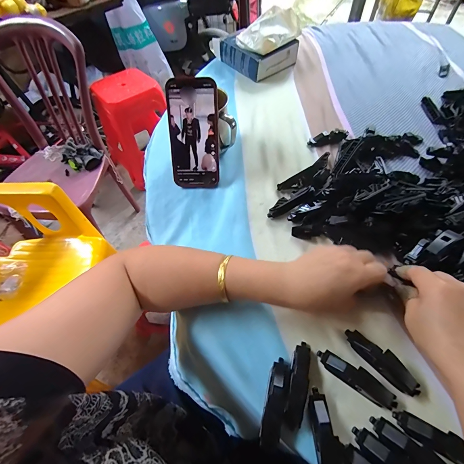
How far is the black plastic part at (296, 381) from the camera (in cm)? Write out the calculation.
Edges: (305, 342), (292, 430)
Physical size across the view ≈ 9.3 cm
Size in pixels = √((305 − 292)² + (430 − 342)²) = 89 px
Focal length ≈ 270 px
Depth = focal length × physical size ÷ size in pixels = 270 × 9.3 ÷ 89 = 28.2 cm
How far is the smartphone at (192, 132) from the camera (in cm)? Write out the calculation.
Edges: (191, 77), (194, 188)
Physical size across the view ≈ 17.5 cm
Size in pixels = √((194 − 191)² + (188 − 77)²) = 111 px
Depth = focal length × physical size ÷ size in pixels = 270 × 17.5 ÷ 111 = 42.6 cm
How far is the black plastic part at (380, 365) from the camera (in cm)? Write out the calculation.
Edges: (348, 329), (419, 394)
Physical size across the view ≈ 10.3 cm
Size in pixels = √((419 − 348)² + (394 − 329)²) = 96 px
Depth = focal length × physical size ÷ size in pixels = 270 × 10.3 ÷ 96 = 29.0 cm
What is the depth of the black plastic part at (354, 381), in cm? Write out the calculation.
Edges: (317, 351), (396, 407)
Physical size across the view ≈ 10.1 cm
Size in pixels = √((396 − 317)² + (407 − 351)²) = 97 px
Depth = focal length × physical size ÷ size in pixels = 270 × 10.1 ÷ 97 = 28.1 cm
